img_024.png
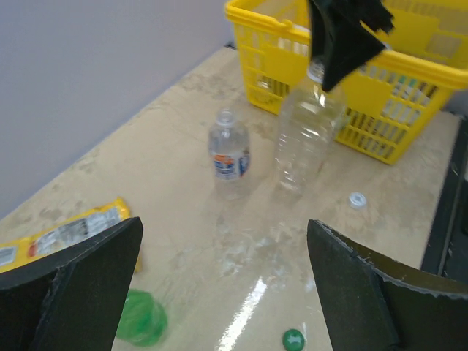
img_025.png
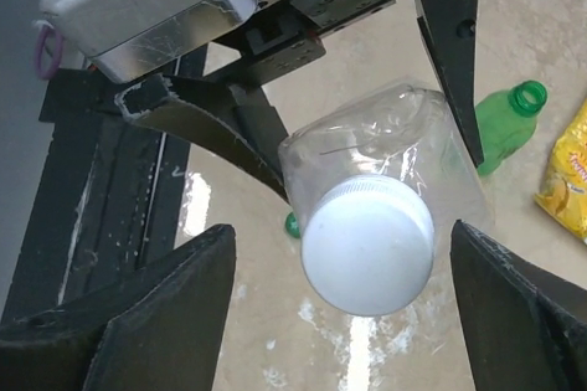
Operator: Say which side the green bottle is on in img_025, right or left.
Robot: right
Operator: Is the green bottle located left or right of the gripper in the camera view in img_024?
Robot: left
